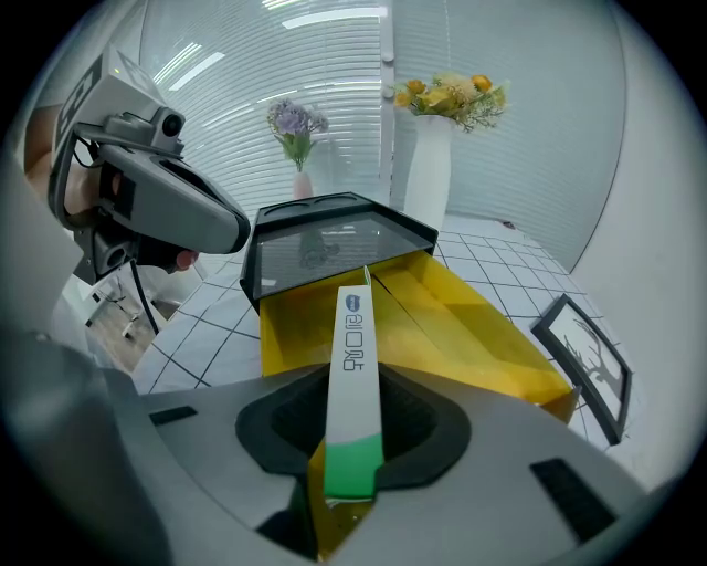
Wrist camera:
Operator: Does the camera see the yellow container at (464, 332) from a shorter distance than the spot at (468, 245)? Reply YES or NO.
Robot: YES
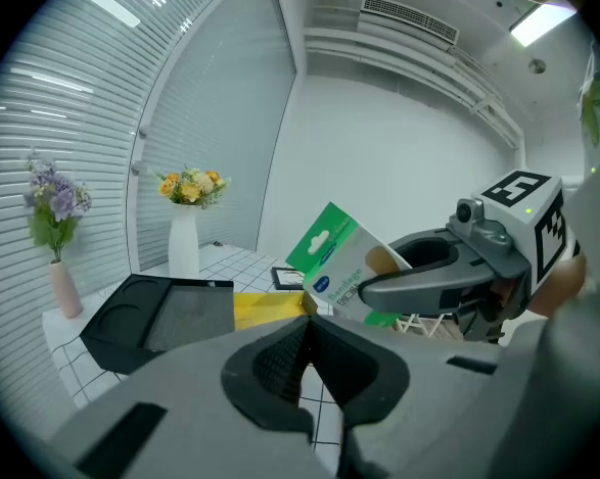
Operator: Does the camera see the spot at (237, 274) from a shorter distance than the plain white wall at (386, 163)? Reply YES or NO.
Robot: YES
